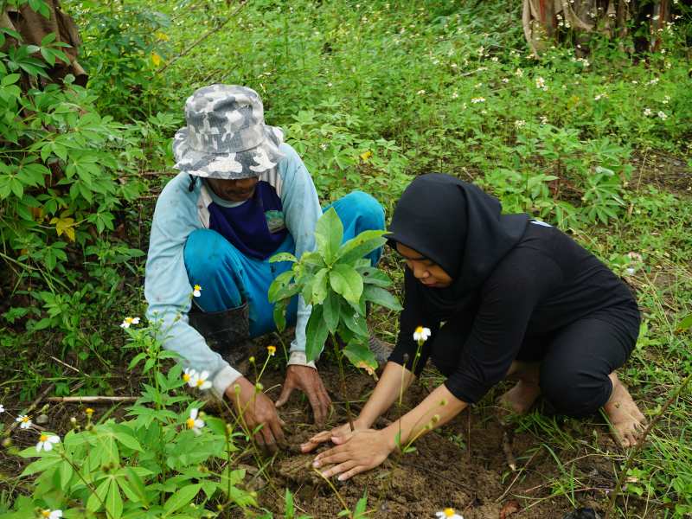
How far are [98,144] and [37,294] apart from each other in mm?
673

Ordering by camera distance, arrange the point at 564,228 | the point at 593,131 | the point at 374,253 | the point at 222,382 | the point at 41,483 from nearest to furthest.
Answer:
the point at 41,483 < the point at 222,382 < the point at 374,253 < the point at 564,228 < the point at 593,131

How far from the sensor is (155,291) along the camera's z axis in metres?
2.34

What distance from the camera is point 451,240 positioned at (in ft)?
6.38

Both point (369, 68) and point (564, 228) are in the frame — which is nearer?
point (564, 228)

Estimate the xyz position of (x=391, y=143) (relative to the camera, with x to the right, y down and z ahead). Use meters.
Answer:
(0.23, -0.60, 3.37)

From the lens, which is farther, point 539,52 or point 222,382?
point 539,52

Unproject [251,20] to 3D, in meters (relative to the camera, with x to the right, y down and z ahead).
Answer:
(-0.78, -1.98, 5.41)

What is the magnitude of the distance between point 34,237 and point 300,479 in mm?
1479

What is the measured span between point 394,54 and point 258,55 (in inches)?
49.1

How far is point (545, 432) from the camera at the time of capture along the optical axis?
244 centimetres

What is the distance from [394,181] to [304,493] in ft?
5.50

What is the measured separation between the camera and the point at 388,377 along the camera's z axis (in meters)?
2.29

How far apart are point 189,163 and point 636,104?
3379 millimetres

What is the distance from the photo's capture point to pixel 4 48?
2.76 meters

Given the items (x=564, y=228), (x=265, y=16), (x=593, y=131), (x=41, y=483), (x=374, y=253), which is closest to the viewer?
(x=41, y=483)

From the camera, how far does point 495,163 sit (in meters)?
3.87

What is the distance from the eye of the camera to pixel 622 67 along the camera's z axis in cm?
523

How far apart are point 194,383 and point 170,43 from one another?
3.03 m

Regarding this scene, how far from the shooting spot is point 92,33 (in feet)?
14.2

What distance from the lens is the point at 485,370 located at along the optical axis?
2.09m

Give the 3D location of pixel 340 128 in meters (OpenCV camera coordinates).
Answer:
(-0.03, -0.66, 3.30)

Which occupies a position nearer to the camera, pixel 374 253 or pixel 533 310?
pixel 533 310
